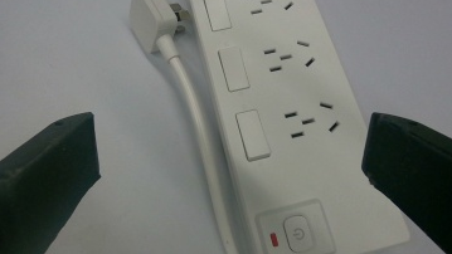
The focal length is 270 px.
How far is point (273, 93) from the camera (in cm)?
17.2
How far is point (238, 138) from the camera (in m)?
0.16
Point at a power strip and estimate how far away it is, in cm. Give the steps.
Position in the image: (288, 110)
Endpoints: (221, 129), (348, 82)
Apparent size = sqrt((348 - 221)^2 + (129 - 82)^2) = 135 px
Actual size ≈ 8.6 cm
Distance from the camera = focal length * actual size / apparent size = 270 * 8.6 / 135 = 17.2 cm
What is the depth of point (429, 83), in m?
0.20
